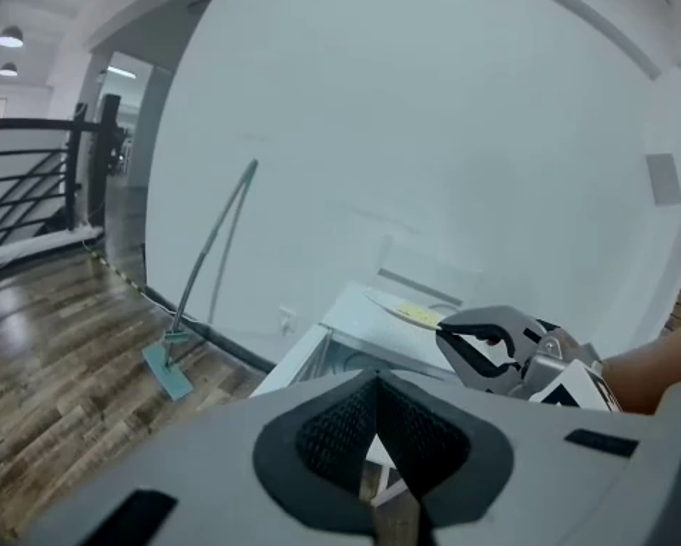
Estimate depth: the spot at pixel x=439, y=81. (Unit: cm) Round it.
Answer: 49 cm
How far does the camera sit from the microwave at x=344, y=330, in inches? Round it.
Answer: 18 in
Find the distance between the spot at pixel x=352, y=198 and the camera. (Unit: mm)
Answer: 674 mm
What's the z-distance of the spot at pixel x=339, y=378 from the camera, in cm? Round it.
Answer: 10 cm
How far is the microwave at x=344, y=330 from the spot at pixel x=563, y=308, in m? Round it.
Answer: 0.84 m
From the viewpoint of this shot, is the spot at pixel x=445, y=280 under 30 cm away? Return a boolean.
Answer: False
